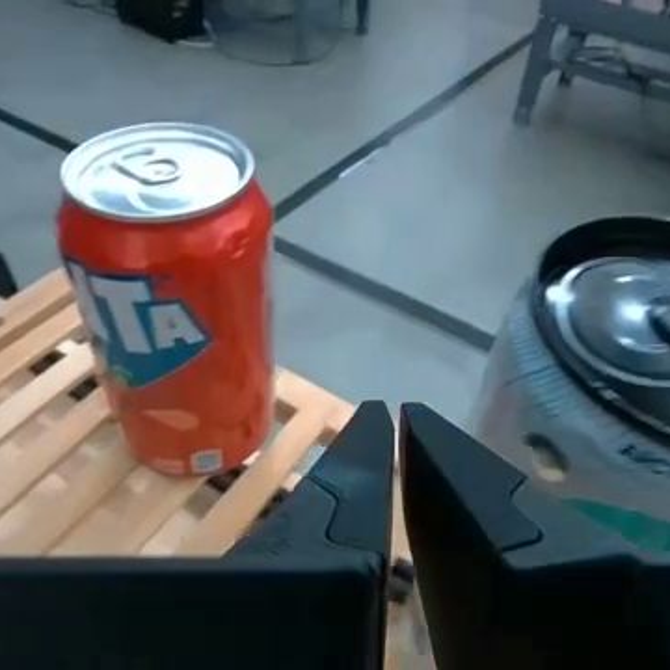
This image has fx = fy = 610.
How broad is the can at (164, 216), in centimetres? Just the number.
5.7
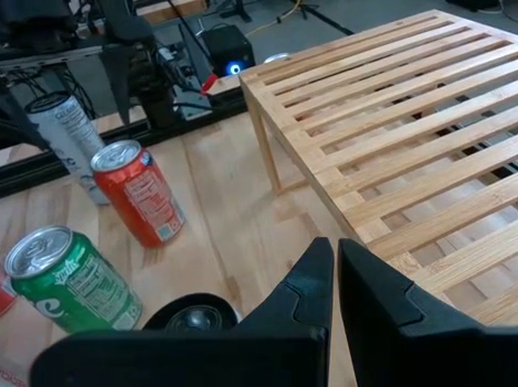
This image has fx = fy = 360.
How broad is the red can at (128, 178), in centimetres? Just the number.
6.2
